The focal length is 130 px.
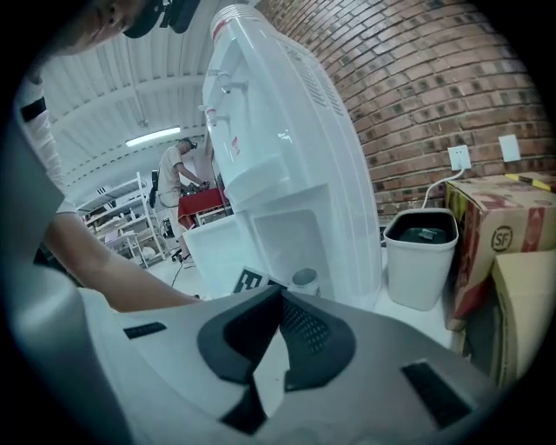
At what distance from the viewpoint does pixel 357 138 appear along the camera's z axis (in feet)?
0.884

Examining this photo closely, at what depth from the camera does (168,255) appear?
2.384 metres

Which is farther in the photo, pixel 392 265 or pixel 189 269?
pixel 189 269

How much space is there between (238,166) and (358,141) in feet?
1.011

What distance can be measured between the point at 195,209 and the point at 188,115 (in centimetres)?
267.7

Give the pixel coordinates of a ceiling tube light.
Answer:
[155,136]

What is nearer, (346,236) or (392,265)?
(346,236)

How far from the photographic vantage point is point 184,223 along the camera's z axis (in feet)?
3.685

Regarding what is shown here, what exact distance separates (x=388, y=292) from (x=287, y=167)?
46.4 cm

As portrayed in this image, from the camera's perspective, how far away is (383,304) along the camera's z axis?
11.39 inches

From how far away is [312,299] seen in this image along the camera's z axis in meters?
0.085

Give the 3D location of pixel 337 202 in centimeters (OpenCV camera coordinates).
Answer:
(8.4, -2.8, 17.9)

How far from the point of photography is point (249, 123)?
0.190 meters

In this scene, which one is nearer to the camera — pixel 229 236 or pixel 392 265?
pixel 392 265

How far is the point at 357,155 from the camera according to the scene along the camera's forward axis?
0.250 m

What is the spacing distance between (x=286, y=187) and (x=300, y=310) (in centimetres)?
13.3

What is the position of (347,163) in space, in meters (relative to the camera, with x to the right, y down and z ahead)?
(0.125, -0.105, 0.211)

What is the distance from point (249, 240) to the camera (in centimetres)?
39.7
